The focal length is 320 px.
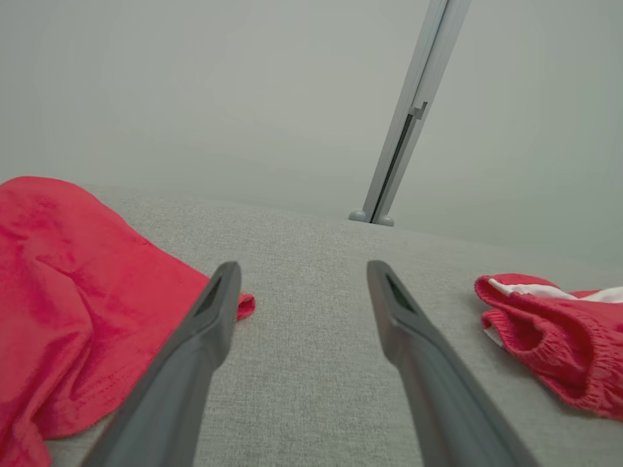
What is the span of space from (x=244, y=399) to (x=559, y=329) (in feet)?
0.759

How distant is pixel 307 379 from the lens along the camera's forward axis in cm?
19.9

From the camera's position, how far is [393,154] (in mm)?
711

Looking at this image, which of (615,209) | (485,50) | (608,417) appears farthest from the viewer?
(615,209)

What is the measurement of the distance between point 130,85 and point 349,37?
0.424 m

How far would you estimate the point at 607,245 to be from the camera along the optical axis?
32.82 inches

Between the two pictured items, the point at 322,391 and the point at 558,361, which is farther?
the point at 558,361

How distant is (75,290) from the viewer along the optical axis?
0.193 m

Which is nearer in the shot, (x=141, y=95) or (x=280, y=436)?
(x=280, y=436)

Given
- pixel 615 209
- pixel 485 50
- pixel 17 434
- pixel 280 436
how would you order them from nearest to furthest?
1. pixel 17 434
2. pixel 280 436
3. pixel 485 50
4. pixel 615 209

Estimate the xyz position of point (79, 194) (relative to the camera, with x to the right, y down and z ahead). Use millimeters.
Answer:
(-192, -33, 262)

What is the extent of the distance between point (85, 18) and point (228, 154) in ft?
1.093

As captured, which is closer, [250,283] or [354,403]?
[354,403]

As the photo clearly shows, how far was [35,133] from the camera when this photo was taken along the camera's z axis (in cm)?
64.9

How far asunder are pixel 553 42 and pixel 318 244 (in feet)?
2.094

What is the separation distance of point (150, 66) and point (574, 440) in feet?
2.523

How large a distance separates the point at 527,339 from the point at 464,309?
0.201 ft

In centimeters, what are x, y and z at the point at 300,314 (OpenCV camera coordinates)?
(-0.8, 6.3, 24.6)

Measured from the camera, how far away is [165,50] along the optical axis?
588 millimetres

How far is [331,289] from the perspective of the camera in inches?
10.98

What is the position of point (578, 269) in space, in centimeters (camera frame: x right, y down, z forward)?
(40.7, 5.5, 47.0)

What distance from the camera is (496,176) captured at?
0.731 metres

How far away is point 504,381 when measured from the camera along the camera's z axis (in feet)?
0.748
